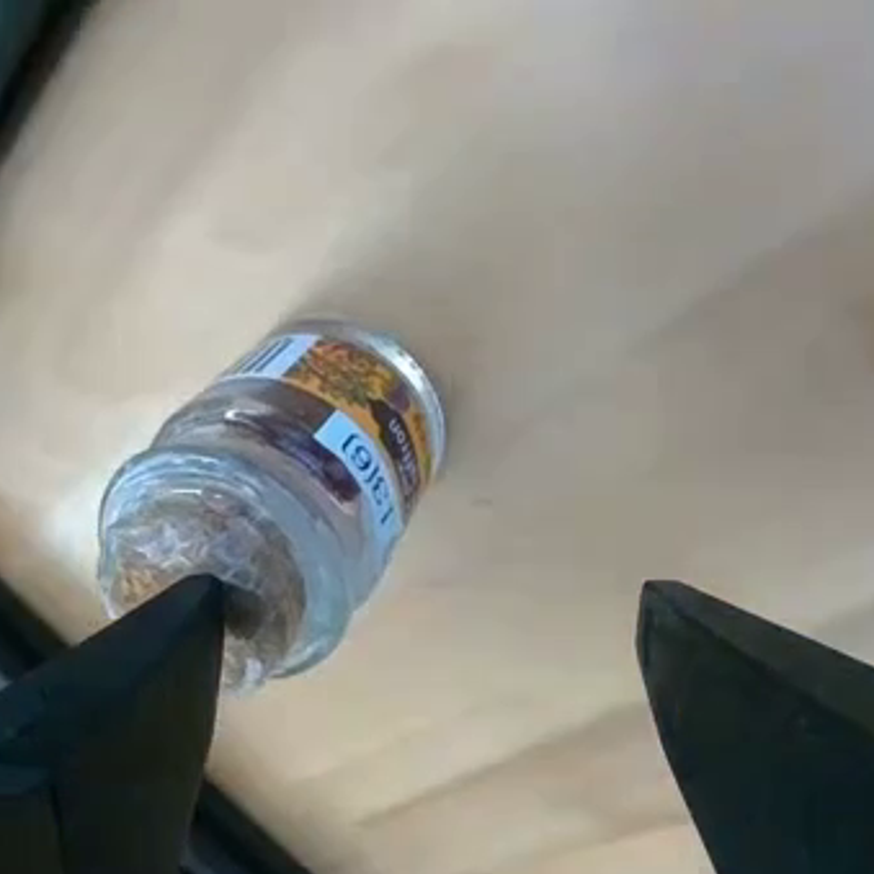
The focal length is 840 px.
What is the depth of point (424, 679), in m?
0.18
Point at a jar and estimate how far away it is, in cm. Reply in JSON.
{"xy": [266, 493], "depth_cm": 10.4}
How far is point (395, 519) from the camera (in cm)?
12.6
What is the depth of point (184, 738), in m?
0.09
